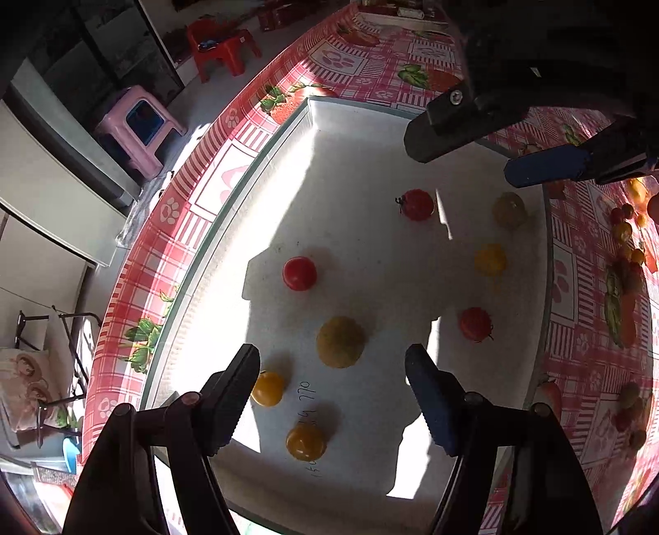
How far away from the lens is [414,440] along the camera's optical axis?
0.406 ft

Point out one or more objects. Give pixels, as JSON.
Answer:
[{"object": "tablecloth", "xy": [593, 329]}, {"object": "small fruits", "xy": [626, 235]}]

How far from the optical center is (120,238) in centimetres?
92.3

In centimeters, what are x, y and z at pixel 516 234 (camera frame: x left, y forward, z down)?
(-14.3, 15.7, -3.6)

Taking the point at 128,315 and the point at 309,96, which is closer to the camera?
the point at 128,315

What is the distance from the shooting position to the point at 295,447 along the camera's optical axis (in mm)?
114

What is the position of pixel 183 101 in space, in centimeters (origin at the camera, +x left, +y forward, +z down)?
(106.7, 124.4, -129.0)

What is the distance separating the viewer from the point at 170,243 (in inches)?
6.04

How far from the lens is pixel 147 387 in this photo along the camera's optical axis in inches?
4.58

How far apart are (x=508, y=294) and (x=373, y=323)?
0.323 ft

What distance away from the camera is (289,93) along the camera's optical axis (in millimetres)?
212

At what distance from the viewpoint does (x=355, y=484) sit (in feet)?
0.387

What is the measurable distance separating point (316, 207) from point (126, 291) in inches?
5.71

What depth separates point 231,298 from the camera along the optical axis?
160 millimetres

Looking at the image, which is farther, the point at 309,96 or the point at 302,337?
the point at 309,96

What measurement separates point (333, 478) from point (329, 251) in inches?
5.75

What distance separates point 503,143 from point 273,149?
0.229 meters

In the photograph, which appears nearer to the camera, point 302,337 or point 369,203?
point 302,337
